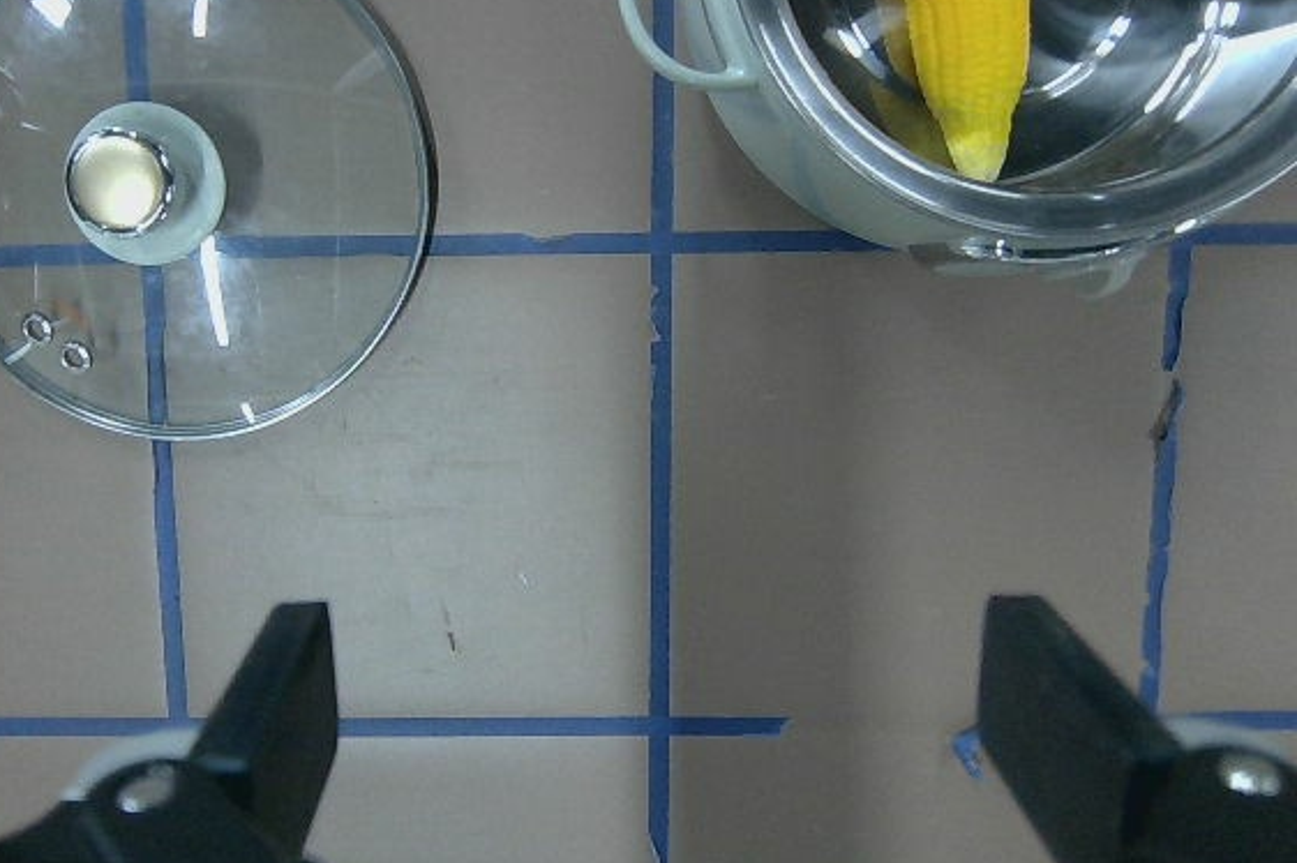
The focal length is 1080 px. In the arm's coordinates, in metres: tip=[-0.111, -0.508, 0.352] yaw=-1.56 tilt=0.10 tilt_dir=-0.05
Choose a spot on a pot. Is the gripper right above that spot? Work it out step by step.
Pot: pixel (1155, 118)
Where the gripper would land: (614, 370)
Error right in the picture ≈ 0.209 m
Error up in the picture ≈ 0.105 m
Picture right, in the arm's axes = (cos(yaw), sin(yaw)) = (cos(-1.56), sin(-1.56)) = (0.011, -1.000)
Picture up, in the arm's axes = (-sin(yaw), cos(yaw)) = (1.000, 0.011)
Move = error right × picture right + error up × picture up = 0.209 × (0.011, -1.000) + 0.105 × (1.000, 0.011) = (0.107, -0.208) m
Target = tip + move = (-0.111, -0.508) + (0.107, -0.208) = (-0.004, -0.716) m
Length of the move = √(0.107² + (-0.208)²) = 0.234 m
Lined up (within 0.02 m)? 0.234 ≥ 0.02, so no
